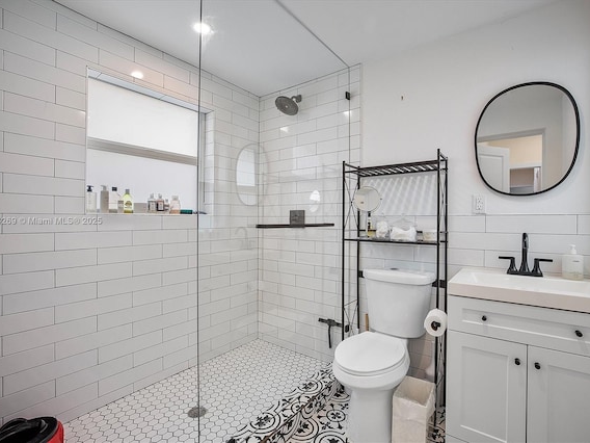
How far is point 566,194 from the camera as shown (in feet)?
5.60

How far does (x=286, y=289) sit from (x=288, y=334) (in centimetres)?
34

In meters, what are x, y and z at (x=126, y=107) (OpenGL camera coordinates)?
(-1.22, 0.82, -2.24)

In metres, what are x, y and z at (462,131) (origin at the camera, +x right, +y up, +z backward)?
(1.11, 0.59, -2.00)

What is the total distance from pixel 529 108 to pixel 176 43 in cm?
232

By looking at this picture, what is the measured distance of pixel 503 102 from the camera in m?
1.87

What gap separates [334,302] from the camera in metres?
2.39

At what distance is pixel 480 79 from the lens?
6.39 feet

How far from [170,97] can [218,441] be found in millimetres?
2301

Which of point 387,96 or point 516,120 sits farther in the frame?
point 387,96

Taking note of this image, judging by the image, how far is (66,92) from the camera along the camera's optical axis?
1.86m

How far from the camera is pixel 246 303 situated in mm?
1949

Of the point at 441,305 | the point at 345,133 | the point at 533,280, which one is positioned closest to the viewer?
the point at 533,280

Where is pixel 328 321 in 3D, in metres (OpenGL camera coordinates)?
(0.26, -0.78, -2.37)

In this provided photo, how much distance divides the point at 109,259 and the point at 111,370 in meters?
0.73

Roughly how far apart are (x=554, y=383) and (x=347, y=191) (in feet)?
5.29

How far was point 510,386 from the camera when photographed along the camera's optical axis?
1429 millimetres

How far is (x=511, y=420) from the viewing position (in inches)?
56.1

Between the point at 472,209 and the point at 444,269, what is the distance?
1.43 feet

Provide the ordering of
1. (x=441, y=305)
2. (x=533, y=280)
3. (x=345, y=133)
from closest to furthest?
(x=533, y=280) < (x=441, y=305) < (x=345, y=133)

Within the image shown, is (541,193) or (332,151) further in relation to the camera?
(332,151)

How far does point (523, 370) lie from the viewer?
1.40m

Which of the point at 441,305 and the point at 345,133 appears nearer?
the point at 441,305
